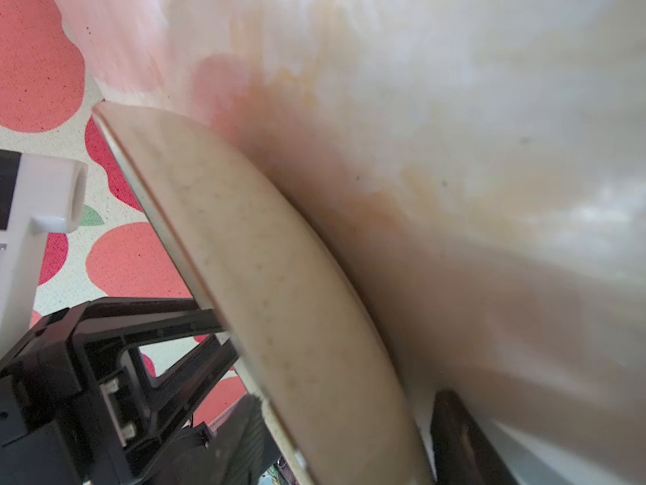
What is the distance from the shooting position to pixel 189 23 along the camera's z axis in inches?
4.67

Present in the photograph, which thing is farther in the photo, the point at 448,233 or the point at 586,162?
the point at 448,233

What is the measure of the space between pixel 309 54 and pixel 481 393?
0.246 ft

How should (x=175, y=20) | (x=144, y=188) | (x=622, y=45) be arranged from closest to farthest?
(x=622, y=45)
(x=144, y=188)
(x=175, y=20)

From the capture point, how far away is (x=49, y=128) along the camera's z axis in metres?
0.524

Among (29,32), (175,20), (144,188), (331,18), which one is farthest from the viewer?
(29,32)

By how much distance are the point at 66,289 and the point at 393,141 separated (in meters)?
0.658

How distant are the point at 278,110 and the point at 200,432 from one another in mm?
417

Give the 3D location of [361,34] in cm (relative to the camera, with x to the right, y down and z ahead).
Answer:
(0.6, -3.1, 5.8)

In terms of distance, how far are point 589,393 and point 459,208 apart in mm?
32

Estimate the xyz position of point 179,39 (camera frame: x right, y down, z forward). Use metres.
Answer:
(-0.051, -0.068, 0.134)

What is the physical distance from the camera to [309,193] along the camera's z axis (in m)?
0.106

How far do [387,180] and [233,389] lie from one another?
2.413 ft

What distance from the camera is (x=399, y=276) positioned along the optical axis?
0.088 meters

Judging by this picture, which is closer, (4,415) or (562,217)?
(562,217)

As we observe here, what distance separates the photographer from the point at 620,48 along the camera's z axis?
3.2 centimetres

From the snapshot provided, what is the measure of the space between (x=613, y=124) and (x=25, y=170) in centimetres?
20.0

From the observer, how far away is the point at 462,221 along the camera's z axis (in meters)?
0.062

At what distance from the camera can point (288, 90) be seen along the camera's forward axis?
87 millimetres

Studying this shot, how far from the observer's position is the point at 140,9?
158 mm

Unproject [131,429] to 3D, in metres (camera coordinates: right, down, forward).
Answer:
(-0.080, 0.072, 0.179)

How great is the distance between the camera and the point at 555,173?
0.144 feet

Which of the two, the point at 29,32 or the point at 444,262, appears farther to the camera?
the point at 29,32
